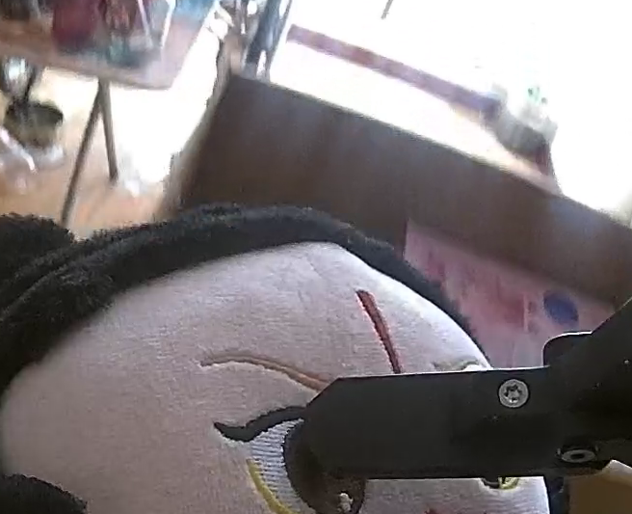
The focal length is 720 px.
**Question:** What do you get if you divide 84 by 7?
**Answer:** Dividing 84 by 7 gives 12.

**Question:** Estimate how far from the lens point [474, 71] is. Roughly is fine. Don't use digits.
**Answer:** Two hundred fifty centimetres.

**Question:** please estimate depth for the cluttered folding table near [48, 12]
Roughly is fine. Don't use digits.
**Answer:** Ninety-four centimetres.

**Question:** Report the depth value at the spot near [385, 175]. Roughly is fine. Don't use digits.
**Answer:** Fifty-four centimetres.

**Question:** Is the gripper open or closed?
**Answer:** It's hard to tell, because only a black part of it can be seen clearly at the right side.

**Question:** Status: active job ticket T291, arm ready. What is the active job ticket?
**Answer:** T291

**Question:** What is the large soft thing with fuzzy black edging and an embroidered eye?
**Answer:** A plush doll

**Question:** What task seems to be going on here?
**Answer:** The gripper seems to be reaching for or handling a plush doll.

